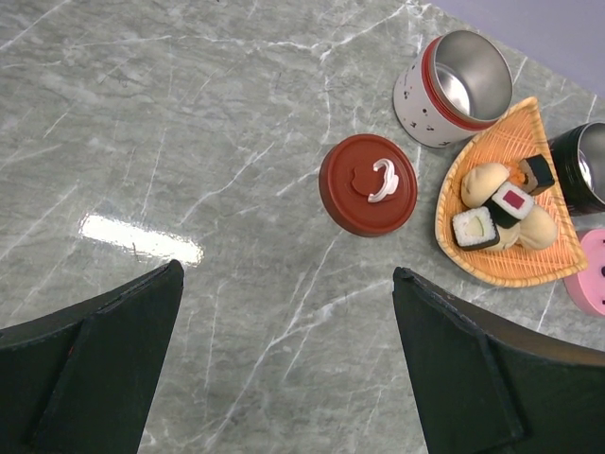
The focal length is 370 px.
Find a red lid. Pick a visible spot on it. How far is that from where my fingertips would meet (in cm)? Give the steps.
Where the fingertips would meet: at (286, 273), depth ≈ 14.9 cm
Red lid: at (350, 179), depth ≈ 40.1 cm
Forward = object depth - fingertip depth = 40.1 - 14.9 = 25.2 cm
Right of the fingertips ≈ 5.9 cm
Down from the fingertips ≈ -7.2 cm
Total distance = √(forward² + right² + down²) = √(25.2² + 5.9² + (-7.2)²) = 26.9 cm
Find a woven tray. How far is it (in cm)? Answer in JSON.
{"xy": [517, 137], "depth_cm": 46.5}
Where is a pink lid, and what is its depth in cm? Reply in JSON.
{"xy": [584, 286], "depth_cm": 48.5}
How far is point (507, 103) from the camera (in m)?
0.42
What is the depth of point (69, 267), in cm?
31.5
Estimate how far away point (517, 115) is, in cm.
44.9
